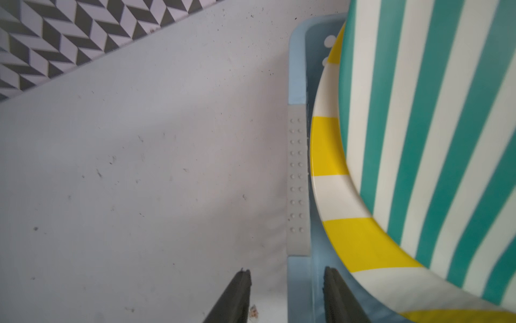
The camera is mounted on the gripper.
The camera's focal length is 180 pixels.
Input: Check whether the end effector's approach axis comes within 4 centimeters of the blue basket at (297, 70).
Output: no
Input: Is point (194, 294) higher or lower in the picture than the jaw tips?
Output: lower
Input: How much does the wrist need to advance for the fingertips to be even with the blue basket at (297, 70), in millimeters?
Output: 101
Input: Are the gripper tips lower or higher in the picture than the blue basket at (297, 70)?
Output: lower
